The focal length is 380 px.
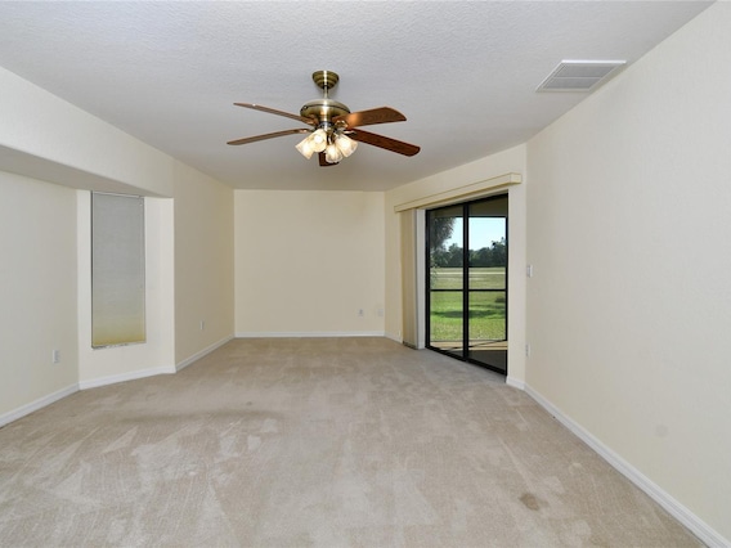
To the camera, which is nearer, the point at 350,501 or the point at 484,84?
the point at 350,501

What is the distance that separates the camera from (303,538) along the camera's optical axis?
1820 millimetres

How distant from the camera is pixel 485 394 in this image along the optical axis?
12.2 feet

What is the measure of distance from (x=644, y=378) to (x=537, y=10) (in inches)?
81.1

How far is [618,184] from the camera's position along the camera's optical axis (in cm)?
234

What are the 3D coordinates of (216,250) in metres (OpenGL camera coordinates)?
(-2.24, 0.36, -5.82)

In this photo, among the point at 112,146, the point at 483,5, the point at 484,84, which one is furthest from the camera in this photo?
the point at 112,146

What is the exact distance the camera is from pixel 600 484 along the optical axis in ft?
7.09

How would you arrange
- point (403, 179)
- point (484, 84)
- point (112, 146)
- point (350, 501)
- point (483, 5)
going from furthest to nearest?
point (403, 179)
point (112, 146)
point (484, 84)
point (350, 501)
point (483, 5)

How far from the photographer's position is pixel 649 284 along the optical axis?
2.08 meters

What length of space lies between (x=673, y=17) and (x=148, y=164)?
4.41 meters

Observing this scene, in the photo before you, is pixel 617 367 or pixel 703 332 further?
pixel 617 367

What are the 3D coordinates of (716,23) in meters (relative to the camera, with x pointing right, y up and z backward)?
(1.61, 1.15, -1.65)

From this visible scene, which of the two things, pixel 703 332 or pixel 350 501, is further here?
pixel 350 501

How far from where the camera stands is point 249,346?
233 inches

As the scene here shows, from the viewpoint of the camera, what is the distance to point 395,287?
622 centimetres

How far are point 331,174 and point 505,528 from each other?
435cm

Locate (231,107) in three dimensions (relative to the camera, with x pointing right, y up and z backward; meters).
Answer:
(-1.01, 1.26, -2.89)

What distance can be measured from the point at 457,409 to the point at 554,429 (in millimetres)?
786

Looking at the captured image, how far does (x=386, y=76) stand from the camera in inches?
92.4

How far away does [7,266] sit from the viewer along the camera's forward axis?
10.7 feet

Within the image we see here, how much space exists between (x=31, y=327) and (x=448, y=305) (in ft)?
14.9

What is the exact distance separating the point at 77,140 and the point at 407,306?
4.30m
